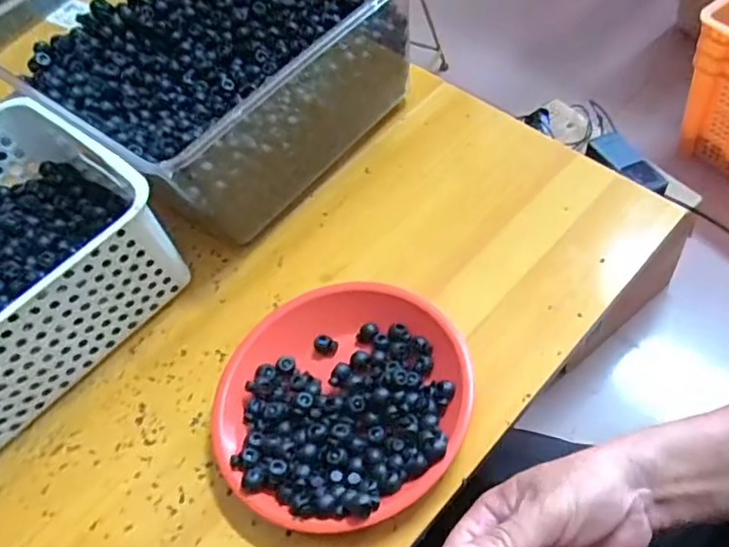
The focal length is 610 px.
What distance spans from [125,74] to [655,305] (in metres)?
0.84

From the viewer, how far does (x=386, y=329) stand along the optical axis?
20.03 inches

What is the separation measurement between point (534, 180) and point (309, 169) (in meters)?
0.21

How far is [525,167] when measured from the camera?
1.918 ft

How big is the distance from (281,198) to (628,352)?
2.268ft

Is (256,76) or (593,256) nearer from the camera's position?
(593,256)

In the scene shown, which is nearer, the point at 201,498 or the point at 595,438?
the point at 201,498

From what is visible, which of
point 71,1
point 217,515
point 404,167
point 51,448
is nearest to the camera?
point 217,515

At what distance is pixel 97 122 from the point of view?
0.61 m

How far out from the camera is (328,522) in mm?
418

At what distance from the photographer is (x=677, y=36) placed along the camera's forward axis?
4.531 feet

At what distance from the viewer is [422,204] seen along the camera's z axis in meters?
0.60

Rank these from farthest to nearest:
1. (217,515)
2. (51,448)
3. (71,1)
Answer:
1. (71,1)
2. (51,448)
3. (217,515)

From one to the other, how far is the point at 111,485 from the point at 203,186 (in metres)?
0.24

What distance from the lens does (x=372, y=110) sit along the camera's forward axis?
626 millimetres

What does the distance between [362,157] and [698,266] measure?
26.03 inches

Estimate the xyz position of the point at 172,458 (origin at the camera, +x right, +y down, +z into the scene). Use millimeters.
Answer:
(-144, 145, 505)

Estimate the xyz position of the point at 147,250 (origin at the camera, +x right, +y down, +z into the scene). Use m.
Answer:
(-0.167, -0.017, 0.533)

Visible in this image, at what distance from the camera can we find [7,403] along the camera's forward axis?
52.1 cm

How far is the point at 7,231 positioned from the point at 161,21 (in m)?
0.26

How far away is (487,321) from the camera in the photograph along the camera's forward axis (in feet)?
1.64

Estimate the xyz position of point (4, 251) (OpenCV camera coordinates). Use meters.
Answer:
(-0.285, -0.016, 0.566)

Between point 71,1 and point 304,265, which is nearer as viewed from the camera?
point 304,265
